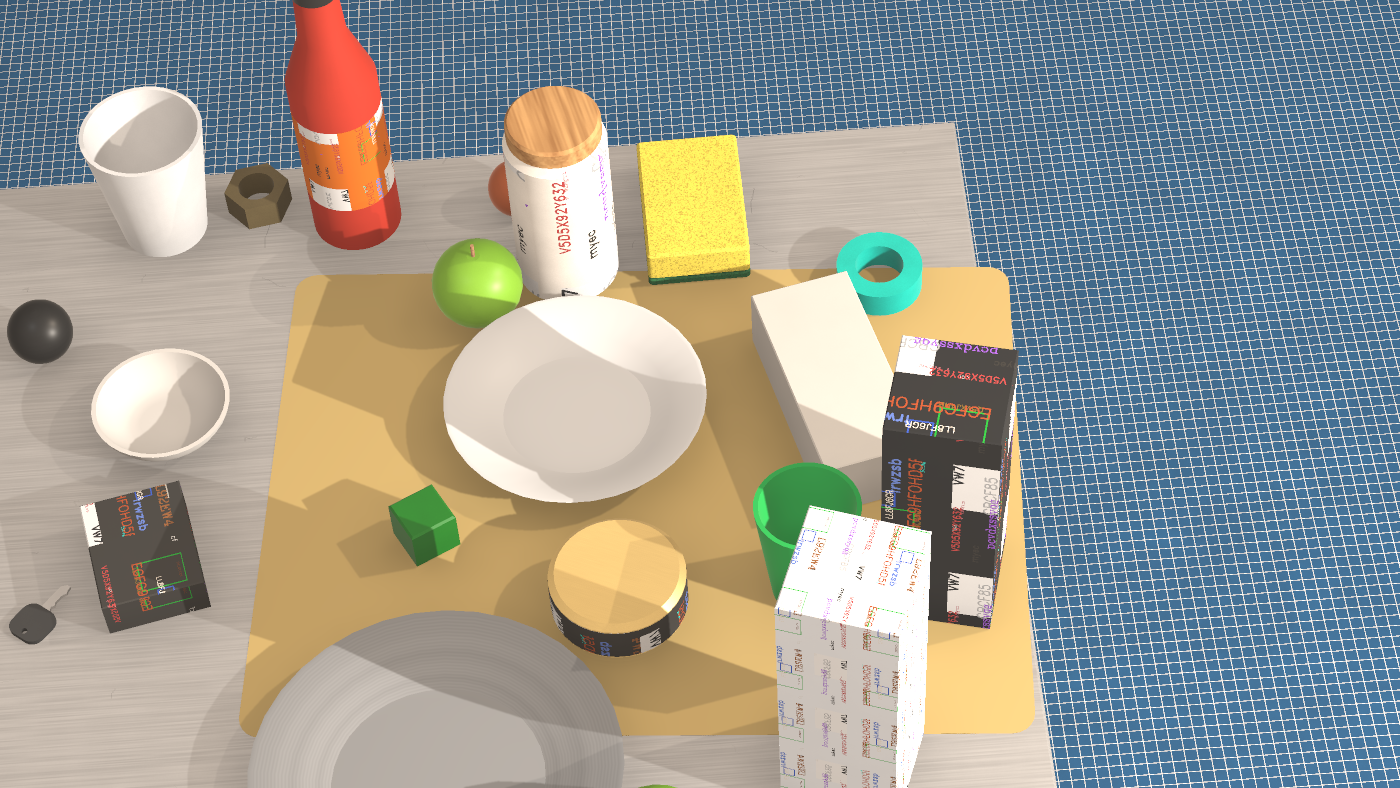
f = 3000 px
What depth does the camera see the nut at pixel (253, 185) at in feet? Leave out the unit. 7
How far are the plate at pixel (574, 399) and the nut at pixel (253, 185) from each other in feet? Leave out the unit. 1
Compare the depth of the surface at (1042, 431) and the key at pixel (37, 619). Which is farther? surface at (1042, 431)
